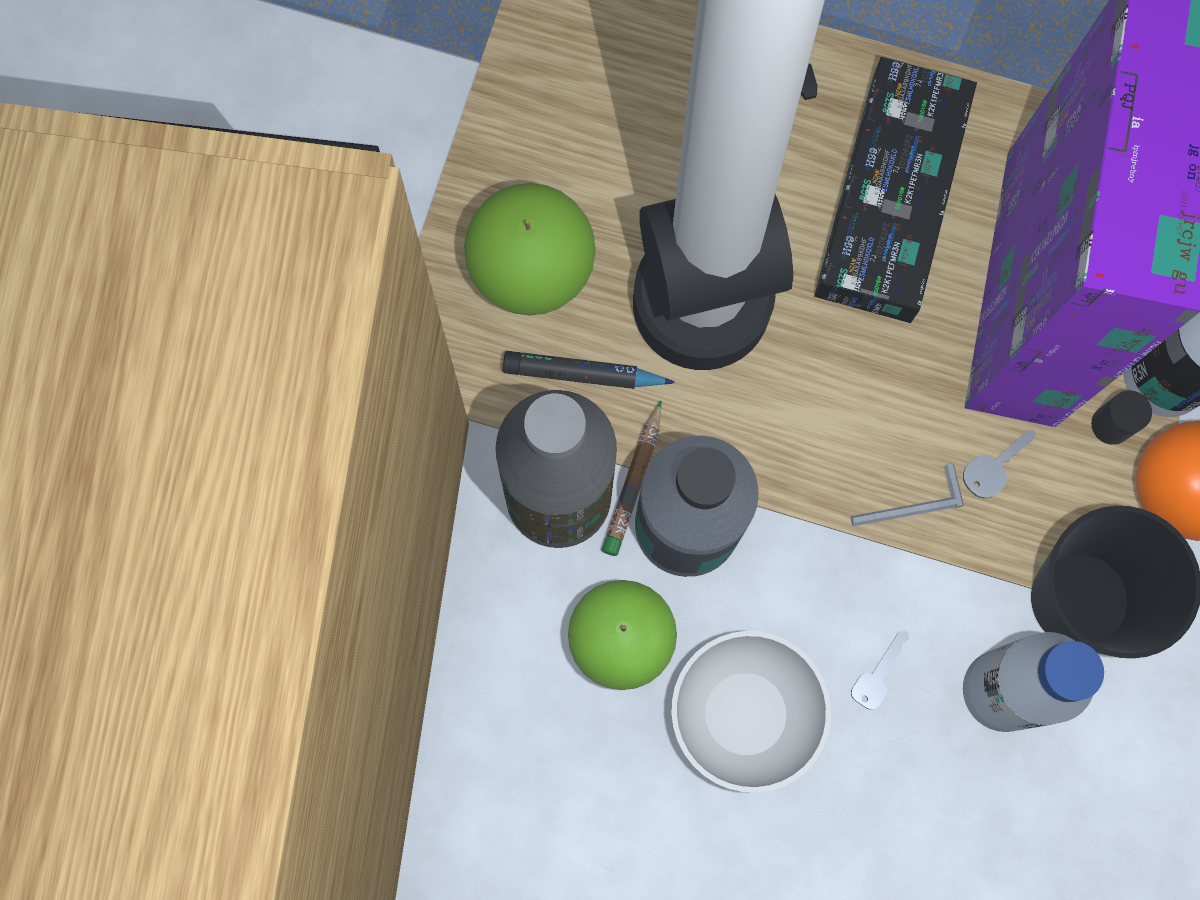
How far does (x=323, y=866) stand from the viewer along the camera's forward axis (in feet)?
2.073

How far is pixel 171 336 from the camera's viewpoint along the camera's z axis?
1.885ft

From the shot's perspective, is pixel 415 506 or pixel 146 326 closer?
pixel 146 326

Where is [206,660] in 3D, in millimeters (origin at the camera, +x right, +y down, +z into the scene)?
(-134, 72, 550)

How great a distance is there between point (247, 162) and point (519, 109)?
45.8 centimetres

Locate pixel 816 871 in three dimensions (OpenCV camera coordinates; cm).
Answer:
(12.4, 24.2, 93.0)

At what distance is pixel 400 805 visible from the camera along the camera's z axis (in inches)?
34.69

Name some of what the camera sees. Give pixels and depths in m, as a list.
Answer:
- bowl [751,711]: 0.945 m

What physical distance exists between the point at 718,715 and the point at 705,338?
222 millimetres

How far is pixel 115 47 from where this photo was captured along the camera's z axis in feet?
3.394

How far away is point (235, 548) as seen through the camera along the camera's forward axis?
55.9 centimetres

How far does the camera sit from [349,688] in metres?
0.638

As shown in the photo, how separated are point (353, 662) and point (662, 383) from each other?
387 millimetres

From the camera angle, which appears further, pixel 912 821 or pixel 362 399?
pixel 912 821

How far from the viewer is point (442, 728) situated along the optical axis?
0.944m

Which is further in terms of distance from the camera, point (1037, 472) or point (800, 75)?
point (1037, 472)

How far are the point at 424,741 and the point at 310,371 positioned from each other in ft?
1.376

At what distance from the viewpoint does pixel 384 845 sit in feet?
2.725
